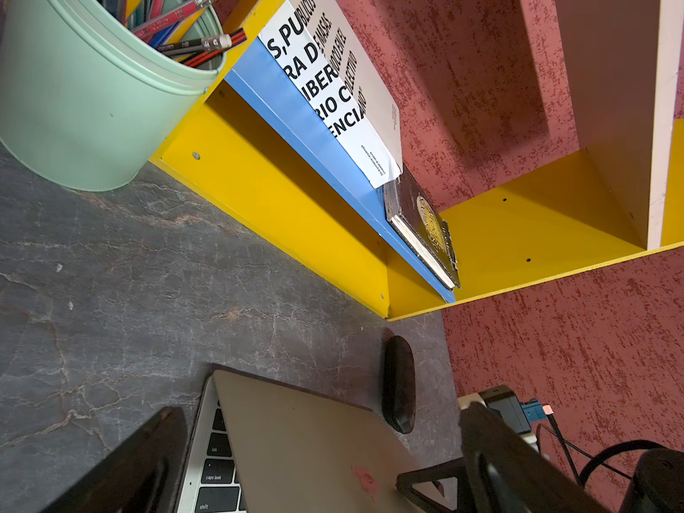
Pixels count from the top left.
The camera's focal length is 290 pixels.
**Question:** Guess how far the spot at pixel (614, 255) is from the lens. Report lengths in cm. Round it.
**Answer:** 43 centimetres

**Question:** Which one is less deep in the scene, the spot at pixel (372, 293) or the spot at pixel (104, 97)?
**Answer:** the spot at pixel (104, 97)

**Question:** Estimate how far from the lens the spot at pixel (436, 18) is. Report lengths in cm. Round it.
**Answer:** 43 centimetres

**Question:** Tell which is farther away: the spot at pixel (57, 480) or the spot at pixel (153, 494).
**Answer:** the spot at pixel (57, 480)

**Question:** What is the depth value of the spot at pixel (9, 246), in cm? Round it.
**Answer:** 19 centimetres

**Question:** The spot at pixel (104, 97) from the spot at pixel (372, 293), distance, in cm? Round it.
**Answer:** 49 centimetres

